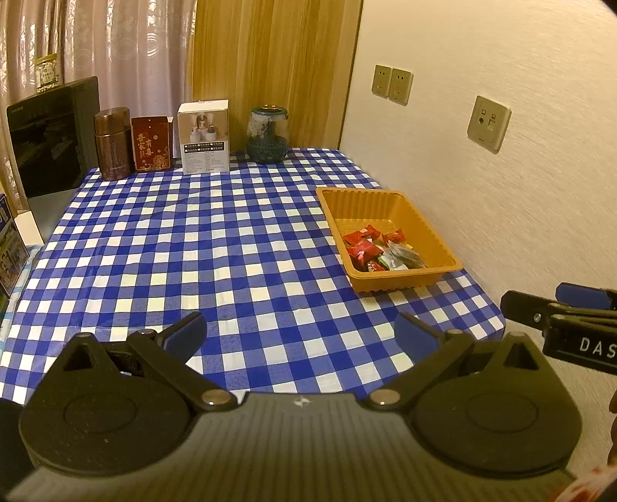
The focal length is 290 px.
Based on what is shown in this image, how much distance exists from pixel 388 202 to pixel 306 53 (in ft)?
1.78

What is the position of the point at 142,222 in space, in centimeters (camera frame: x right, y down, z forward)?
(-34.1, -4.6, 55.5)

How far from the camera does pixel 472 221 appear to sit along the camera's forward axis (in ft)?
1.66

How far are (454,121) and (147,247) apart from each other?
0.67 metres

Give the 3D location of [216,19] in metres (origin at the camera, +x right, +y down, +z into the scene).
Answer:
(-0.238, -0.635, 0.609)

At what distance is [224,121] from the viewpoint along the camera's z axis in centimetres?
68.5

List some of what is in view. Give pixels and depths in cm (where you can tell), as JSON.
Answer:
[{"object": "orange tray", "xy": [363, 201], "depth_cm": 62.8}, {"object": "dark glass jar", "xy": [267, 134]}, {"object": "red box", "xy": [151, 144], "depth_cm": 68.9}, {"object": "dark cabinet", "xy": [53, 135]}, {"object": "blue-and-white checked desk", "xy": [192, 239], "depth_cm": 53.2}, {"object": "brown canister", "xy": [111, 143], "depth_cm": 62.9}]

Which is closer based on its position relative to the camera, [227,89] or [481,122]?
[481,122]

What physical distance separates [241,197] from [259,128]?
0.24 m

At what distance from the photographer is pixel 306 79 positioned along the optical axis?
0.81m

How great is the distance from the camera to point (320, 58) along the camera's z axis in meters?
0.78

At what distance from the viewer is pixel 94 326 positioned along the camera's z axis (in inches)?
13.33

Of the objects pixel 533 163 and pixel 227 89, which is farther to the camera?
pixel 227 89

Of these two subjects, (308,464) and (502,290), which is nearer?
(308,464)

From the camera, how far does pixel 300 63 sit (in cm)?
77.5

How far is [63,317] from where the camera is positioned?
331 millimetres

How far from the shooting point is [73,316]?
0.34m

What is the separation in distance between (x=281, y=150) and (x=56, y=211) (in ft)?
2.67
